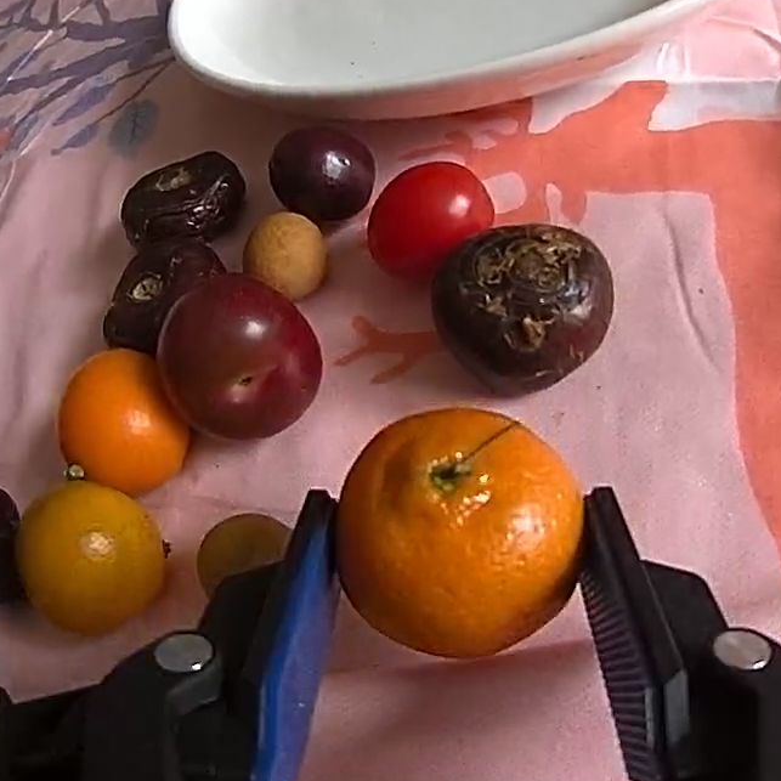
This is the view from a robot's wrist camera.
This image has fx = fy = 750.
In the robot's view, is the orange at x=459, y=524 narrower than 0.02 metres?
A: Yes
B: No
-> B: No
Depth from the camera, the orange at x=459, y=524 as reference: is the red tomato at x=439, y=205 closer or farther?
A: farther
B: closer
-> A: farther
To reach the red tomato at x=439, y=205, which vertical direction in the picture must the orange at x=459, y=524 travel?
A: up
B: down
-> A: up
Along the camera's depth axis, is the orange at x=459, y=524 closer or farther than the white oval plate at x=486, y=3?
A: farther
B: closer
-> B: closer
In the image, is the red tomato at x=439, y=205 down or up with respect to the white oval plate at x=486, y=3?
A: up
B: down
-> B: down
